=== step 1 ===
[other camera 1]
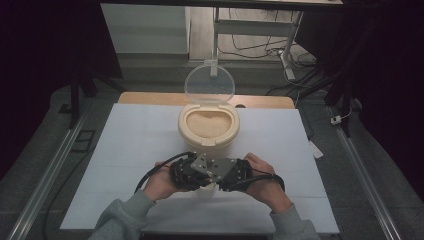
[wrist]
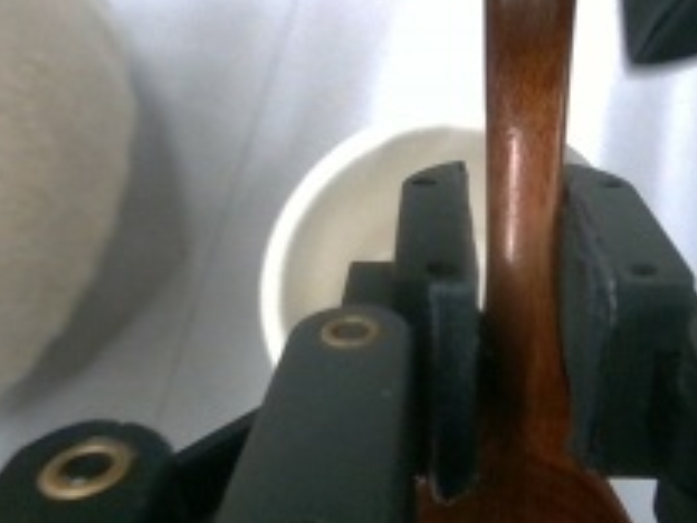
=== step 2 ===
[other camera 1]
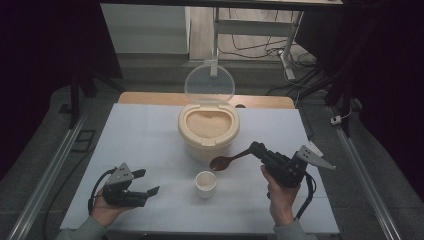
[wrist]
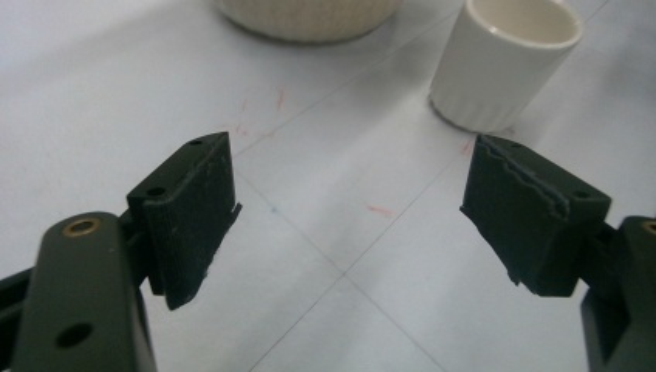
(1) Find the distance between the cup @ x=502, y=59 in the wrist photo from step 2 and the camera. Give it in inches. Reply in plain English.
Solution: Depth: 6.9 in.
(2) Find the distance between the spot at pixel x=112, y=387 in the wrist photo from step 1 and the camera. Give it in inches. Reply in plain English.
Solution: That's 7.9 in.
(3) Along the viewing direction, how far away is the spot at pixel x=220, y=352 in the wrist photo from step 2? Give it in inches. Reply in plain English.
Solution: About 5.5 in.
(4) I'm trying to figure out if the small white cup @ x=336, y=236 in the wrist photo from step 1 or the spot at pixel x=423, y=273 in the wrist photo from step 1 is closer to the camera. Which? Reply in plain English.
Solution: Pretty sure it's the spot at pixel x=423, y=273 in the wrist photo from step 1.
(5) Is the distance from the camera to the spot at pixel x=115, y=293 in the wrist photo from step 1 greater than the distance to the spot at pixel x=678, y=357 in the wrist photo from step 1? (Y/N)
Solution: Y
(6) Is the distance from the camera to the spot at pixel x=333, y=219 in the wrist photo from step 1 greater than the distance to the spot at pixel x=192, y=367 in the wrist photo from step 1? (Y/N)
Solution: N
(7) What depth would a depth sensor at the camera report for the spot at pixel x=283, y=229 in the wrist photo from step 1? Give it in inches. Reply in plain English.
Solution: It's about 5.0 in away.
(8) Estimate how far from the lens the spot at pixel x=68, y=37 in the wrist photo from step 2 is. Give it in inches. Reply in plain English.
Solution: About 9.6 in from the camera.
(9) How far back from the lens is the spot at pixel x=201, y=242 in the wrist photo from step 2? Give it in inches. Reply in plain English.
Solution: Approximately 3.5 in.
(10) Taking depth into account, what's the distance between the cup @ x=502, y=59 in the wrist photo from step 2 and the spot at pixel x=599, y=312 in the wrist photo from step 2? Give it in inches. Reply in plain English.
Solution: That's roughly 5.8 in.
